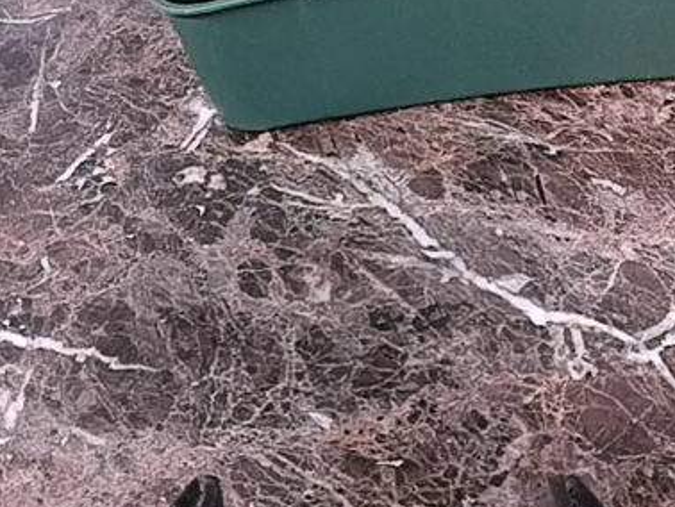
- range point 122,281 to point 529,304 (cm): 17.2
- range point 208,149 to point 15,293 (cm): 11.8
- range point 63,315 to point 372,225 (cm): 14.3
